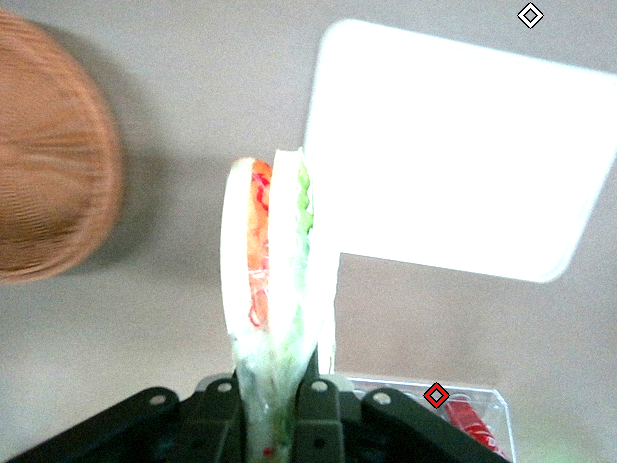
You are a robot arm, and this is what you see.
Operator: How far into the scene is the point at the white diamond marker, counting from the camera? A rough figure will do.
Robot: The point at the white diamond marker is at a depth of 16 inches.
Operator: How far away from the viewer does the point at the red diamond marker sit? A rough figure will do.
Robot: The point at the red diamond marker has a depth from the camera of 23 inches.
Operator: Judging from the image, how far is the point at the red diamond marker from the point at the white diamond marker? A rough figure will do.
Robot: The actual distance between the point at the red diamond marker and the point at the white diamond marker is close to 21 inches.
